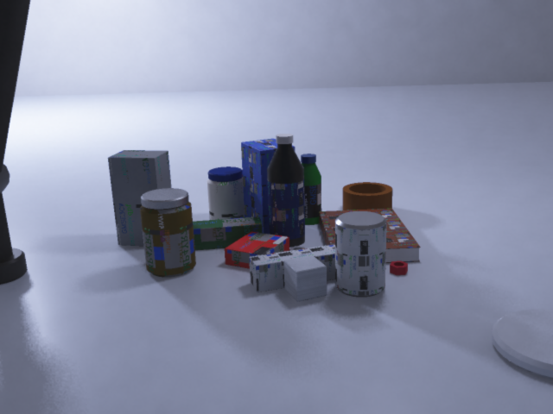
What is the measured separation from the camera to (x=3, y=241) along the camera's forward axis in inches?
37.43

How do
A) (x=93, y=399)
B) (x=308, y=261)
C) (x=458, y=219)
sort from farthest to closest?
(x=458, y=219)
(x=308, y=261)
(x=93, y=399)

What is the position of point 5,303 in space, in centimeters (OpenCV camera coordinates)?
(-39.8, 14.2, 88.3)

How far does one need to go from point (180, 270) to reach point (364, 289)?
0.295 m

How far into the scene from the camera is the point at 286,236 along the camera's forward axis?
1.028 metres

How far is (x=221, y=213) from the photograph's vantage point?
1170 mm

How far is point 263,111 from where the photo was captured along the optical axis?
2.646 meters

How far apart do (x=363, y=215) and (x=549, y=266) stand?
32.8 cm

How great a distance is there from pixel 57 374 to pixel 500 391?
499 mm

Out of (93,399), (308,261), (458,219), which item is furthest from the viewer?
(458,219)

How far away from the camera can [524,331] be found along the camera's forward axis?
716 millimetres

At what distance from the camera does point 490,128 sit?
2100 mm

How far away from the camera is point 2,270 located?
940 mm

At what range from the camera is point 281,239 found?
3.336 feet

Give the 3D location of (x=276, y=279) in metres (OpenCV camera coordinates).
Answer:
(0.001, 0.108, 0.890)

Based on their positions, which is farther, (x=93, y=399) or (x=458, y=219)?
(x=458, y=219)

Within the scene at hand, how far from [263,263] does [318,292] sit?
9.2 cm

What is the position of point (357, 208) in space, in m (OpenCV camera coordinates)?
(0.163, 0.003, 1.198)

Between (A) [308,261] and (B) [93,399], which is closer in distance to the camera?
(B) [93,399]

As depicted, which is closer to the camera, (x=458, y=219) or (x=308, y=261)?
(x=308, y=261)

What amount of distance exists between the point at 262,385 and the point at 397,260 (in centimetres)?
39.8

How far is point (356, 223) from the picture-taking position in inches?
32.89

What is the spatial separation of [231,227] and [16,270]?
354 mm
